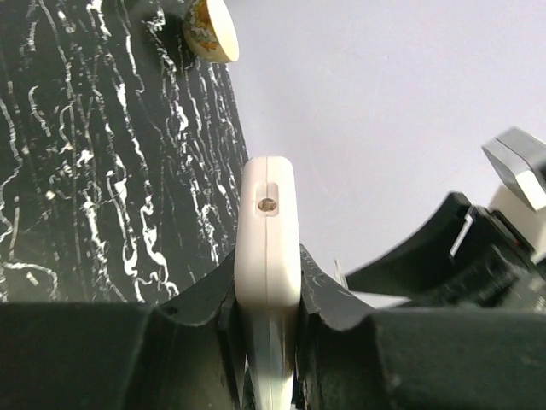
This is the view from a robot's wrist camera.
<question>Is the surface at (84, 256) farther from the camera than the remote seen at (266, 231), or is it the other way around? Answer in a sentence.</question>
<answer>Of the surface at (84, 256) and the remote seen at (266, 231), the more remote from the camera is the surface at (84, 256).</answer>
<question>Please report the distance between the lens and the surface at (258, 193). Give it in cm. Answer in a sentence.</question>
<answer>The estimated depth of the surface at (258, 193) from the camera is 9.8 cm.</answer>
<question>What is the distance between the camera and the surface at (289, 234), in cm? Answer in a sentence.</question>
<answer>The depth of the surface at (289, 234) is 8.8 cm.</answer>
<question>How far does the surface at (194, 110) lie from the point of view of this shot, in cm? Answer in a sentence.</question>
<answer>The camera depth at the surface at (194, 110) is 52.8 cm.</answer>
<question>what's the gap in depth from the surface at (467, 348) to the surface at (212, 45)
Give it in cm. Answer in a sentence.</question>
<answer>The camera's distance to the surface at (212, 45) is greater than its distance to the surface at (467, 348) by 49.3 cm.</answer>
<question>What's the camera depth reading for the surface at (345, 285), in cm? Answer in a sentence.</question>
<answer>The depth of the surface at (345, 285) is 28.2 cm.</answer>
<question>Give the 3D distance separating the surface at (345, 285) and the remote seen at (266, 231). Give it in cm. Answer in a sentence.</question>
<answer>A straight line from the surface at (345, 285) to the remote seen at (266, 231) would be 21.3 cm long.</answer>
